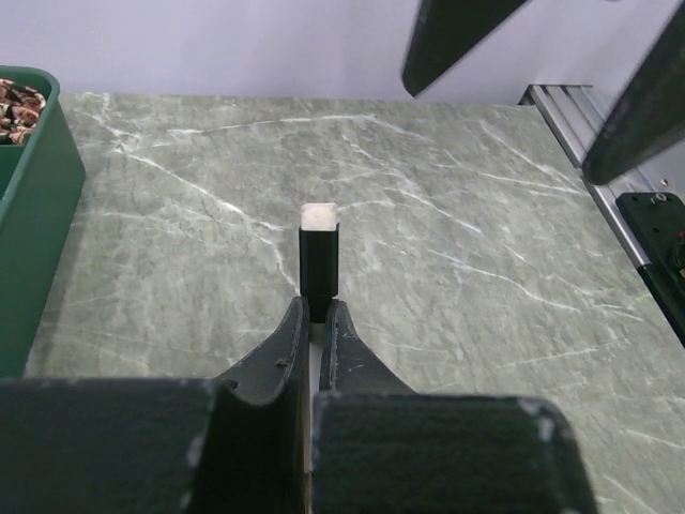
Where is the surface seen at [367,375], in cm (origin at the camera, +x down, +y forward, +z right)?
(2.2, 8.1, 0.5)

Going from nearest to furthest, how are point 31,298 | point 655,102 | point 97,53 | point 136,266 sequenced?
point 655,102, point 31,298, point 136,266, point 97,53

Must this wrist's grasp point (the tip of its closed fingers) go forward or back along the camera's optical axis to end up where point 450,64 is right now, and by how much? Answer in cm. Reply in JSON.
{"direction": "forward", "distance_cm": 3.2}

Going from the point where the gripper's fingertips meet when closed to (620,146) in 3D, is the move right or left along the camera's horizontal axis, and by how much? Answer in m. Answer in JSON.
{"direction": "right", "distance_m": 0.080}

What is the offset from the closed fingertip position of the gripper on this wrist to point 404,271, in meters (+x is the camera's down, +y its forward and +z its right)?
(-0.008, 0.194, 0.057)

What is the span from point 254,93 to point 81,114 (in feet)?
0.561

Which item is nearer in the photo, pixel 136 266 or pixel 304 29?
pixel 136 266

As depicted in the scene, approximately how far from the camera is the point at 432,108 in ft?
1.561

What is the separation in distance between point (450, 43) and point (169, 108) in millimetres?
334

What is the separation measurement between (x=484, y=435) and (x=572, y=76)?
0.622m

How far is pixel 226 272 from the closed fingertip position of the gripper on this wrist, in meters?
0.191

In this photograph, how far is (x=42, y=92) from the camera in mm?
301

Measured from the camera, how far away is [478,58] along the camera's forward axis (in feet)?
1.590

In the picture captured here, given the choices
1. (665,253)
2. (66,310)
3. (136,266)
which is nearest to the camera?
(66,310)

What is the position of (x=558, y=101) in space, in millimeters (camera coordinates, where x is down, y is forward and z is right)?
(-196, 513, 268)

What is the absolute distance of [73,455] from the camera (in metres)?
0.031

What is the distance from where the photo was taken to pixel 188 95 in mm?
435

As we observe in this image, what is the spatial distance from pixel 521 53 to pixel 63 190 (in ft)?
1.625

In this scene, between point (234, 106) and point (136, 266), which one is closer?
point (136, 266)

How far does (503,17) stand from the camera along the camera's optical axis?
0.180 metres

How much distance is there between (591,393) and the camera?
303 mm

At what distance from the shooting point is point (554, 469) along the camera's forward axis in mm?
30

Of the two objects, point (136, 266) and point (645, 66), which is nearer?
point (645, 66)

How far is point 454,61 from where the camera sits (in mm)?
181

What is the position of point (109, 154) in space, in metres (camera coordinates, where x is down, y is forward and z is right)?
(-0.095, 0.375, -0.209)

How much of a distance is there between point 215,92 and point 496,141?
31.0cm

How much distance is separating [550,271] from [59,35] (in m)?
0.505
